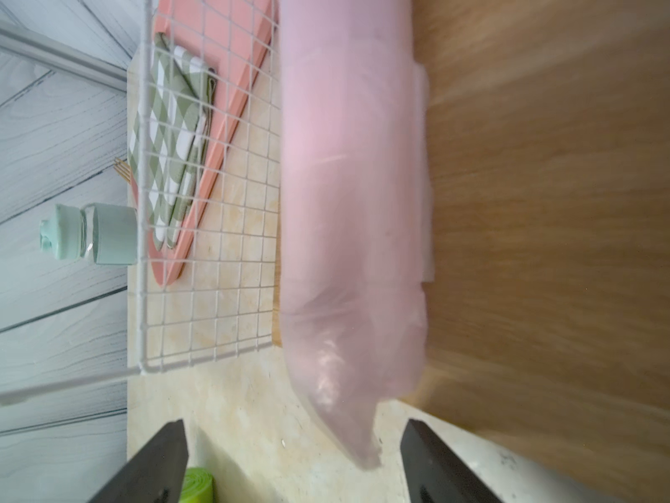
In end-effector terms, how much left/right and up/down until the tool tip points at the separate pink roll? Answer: Right: 1.7cm and up: 7.1cm
